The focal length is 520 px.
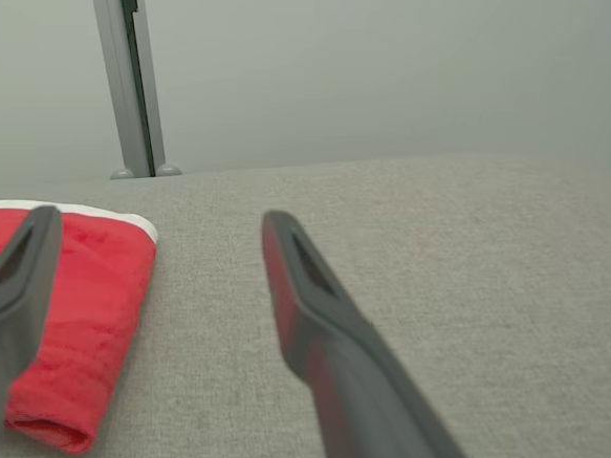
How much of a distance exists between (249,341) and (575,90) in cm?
65.3

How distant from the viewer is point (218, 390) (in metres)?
0.241

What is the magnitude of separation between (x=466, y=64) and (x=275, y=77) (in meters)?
0.242

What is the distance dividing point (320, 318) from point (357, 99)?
66.5 centimetres

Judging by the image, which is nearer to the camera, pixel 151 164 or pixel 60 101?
pixel 60 101

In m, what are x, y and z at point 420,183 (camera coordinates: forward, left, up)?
(0.428, -0.085, 0.036)

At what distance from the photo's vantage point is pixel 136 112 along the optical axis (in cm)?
68.8

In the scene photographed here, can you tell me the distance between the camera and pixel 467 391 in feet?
0.836

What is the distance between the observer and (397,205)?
0.394m

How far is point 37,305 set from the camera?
7.8cm

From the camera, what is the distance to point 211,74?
0.672 metres

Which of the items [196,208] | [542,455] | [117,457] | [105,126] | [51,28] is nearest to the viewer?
[117,457]

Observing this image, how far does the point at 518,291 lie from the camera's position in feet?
1.036

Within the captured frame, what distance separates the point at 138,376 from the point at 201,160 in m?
0.530

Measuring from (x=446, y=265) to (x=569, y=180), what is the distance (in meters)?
0.163

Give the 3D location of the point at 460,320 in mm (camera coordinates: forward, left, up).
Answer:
(293, -76, -46)

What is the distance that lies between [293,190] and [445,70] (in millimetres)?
387

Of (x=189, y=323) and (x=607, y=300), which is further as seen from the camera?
(x=607, y=300)

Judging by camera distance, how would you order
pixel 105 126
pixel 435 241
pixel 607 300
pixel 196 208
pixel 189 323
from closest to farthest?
1. pixel 189 323
2. pixel 607 300
3. pixel 435 241
4. pixel 196 208
5. pixel 105 126

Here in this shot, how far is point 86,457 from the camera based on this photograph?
0.678ft

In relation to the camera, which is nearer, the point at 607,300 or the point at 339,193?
the point at 607,300

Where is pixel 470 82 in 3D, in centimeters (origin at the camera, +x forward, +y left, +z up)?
(72.7, -20.6, 19.2)

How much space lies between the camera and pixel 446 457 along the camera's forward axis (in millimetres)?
69
